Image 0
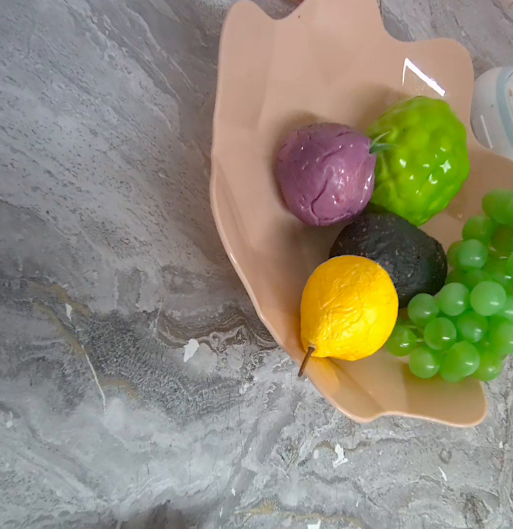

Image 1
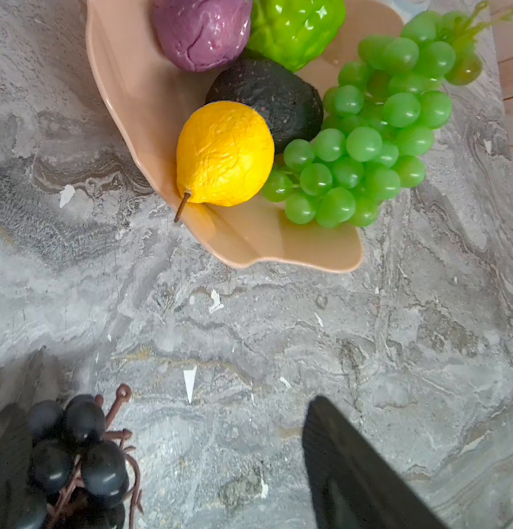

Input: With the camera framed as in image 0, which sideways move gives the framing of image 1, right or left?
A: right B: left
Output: A: right
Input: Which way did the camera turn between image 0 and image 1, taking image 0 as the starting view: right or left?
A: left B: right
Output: B: right
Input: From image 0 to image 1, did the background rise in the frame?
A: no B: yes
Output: B: yes
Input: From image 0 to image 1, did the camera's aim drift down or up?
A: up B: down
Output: B: down
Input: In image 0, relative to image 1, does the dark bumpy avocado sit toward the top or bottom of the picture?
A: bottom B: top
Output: A: bottom
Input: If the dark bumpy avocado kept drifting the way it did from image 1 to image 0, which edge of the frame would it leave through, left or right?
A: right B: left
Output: A: right
